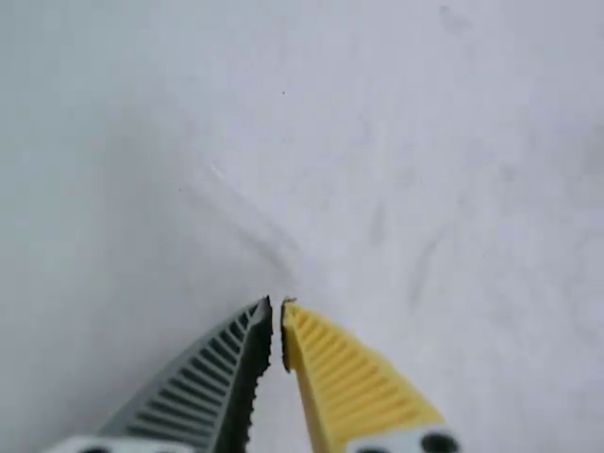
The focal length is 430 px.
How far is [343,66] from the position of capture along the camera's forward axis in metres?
0.209

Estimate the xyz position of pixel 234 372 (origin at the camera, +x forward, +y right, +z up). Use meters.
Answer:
(0.096, -0.016, -0.032)

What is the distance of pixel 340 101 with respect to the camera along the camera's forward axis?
0.202 metres

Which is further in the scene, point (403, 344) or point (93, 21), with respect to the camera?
point (93, 21)

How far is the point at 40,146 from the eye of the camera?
0.209 m

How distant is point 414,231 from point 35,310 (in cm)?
16.6

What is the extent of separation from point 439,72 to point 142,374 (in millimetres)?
188

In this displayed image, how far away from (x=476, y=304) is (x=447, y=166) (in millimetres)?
60

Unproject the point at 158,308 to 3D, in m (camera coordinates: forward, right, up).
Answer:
(0.180, -0.061, -0.033)

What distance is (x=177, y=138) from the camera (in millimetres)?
200

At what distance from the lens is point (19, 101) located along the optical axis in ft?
0.703

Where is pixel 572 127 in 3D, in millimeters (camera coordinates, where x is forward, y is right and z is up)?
(186, 117, 44)

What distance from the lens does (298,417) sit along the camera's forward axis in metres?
0.163

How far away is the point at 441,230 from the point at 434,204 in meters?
0.012

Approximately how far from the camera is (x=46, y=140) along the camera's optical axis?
21.1cm

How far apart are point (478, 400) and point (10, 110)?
0.822ft

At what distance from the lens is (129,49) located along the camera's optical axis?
22.0 cm

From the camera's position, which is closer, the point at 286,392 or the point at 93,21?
the point at 286,392

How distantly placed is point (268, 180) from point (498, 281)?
10.5cm

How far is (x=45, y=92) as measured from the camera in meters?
0.217
